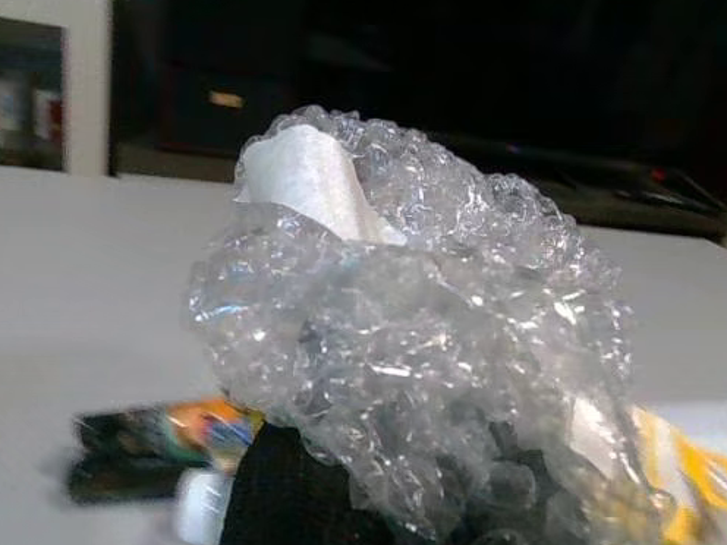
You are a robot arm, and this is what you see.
Question: How far is the surface at (241,378) from me, looking through this camera?
Answer: 7.1cm

Question: Camera distance of the surface at (227,443)?
Answer: 26.4cm

Question: Distance, the surface at (227,443) to the surface at (695,454)?
Answer: 22.6cm

Question: Which of these two is further from the camera: the surface at (260,333), the surface at (726,492)?
Answer: the surface at (726,492)

Question: Tell me the distance between the camera and the surface at (252,365).
Answer: 7.1cm

